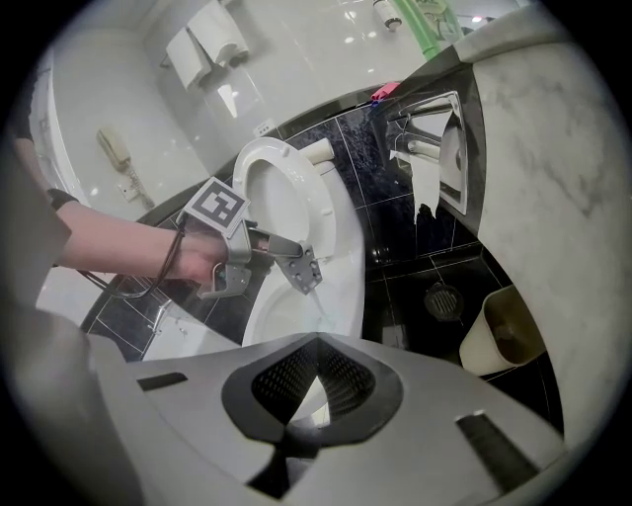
Relative to the camera, point (x=301, y=272) sits at a depth of 11.4 inches.
From the viewpoint of this photo, point (x=340, y=331) is 12.7 inches away.
The camera's distance to point (x=281, y=312) is greater than its distance to point (x=356, y=360) by 19.7 inches.
distance from point (x=303, y=216) to point (x=340, y=331) is roughly 14.0 inches
Between point (x=300, y=358) and point (x=366, y=126), the lens is nearest to point (x=300, y=358).
Point (x=303, y=216) appears at a camera distance of 18.9 inches.
